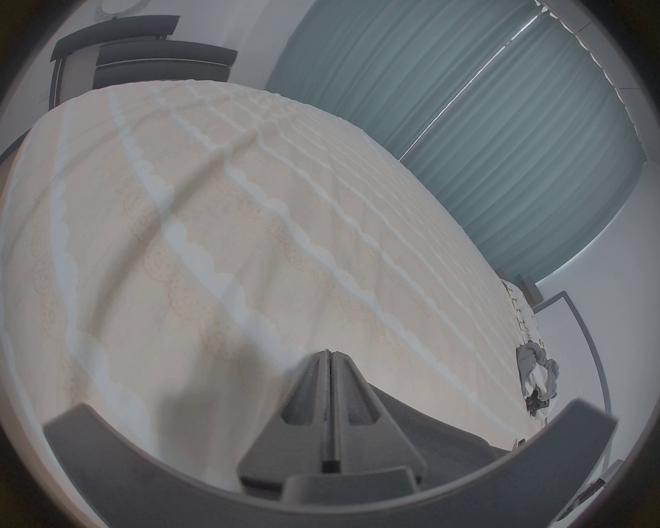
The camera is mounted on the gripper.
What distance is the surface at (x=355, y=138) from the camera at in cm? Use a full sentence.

From the lens, the surface at (x=355, y=138) is about 59.7 centimetres away.

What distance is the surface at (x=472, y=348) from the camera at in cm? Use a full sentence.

From the lens, the surface at (x=472, y=348) is about 21.8 centimetres away.

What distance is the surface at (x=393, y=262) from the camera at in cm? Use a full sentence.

From the lens, the surface at (x=393, y=262) is about 20.7 centimetres away.

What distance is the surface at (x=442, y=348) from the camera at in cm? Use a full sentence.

From the lens, the surface at (x=442, y=348) is about 17.1 centimetres away.

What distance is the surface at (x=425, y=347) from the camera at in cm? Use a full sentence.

From the lens, the surface at (x=425, y=347) is about 15.7 centimetres away.

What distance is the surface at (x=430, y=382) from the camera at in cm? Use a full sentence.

From the lens, the surface at (x=430, y=382) is about 13.4 centimetres away.

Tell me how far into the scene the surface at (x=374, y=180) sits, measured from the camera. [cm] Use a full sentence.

The camera is separated from the surface at (x=374, y=180) by 36.2 centimetres.

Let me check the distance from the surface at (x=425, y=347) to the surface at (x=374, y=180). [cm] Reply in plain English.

Straight-line distance, the surface at (x=425, y=347) to the surface at (x=374, y=180): 33.5 centimetres.

